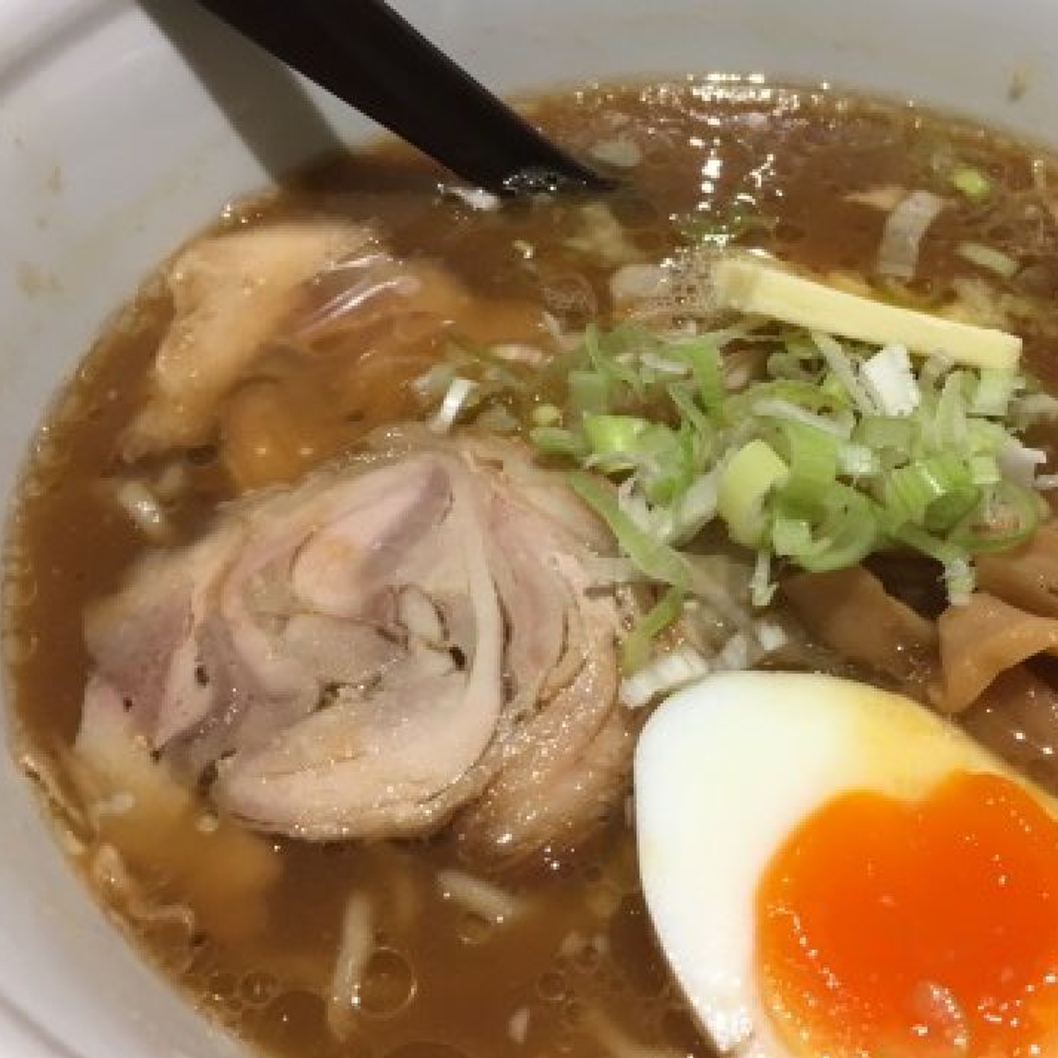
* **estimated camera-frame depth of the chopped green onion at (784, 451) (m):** 0.216
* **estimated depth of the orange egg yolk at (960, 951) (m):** 0.196
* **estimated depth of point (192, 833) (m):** 0.208
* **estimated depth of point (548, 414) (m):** 0.238
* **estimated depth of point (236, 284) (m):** 0.247
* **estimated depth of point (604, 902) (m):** 0.207
